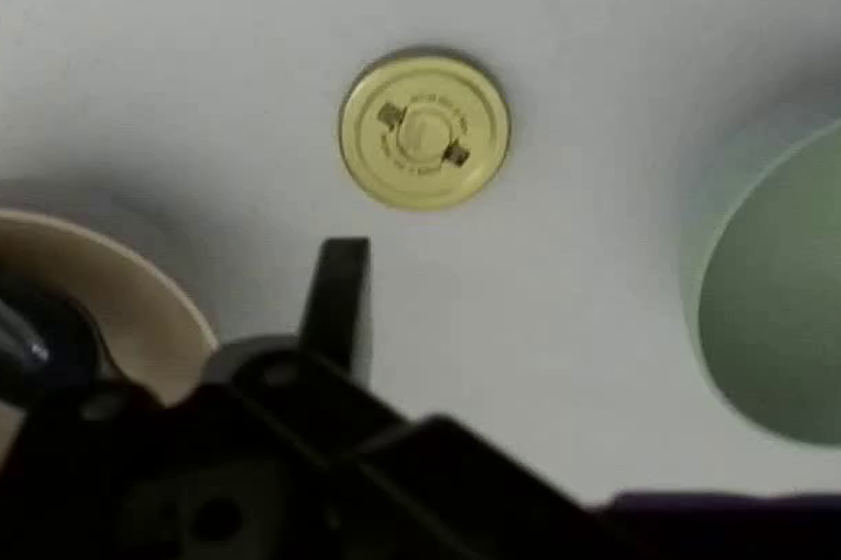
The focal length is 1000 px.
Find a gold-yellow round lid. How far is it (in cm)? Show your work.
Location: (422, 114)
Endpoints: (340, 132), (508, 132)
Span in the image = 508 - 340 = 168 px
Real span ~ 6.5 cm
Depth = focal length * real span / span in the image = 1000 * 6.5 / 168 = 38.7 cm
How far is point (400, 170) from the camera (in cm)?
39.5
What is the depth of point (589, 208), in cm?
42.0
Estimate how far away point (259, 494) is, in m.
0.113
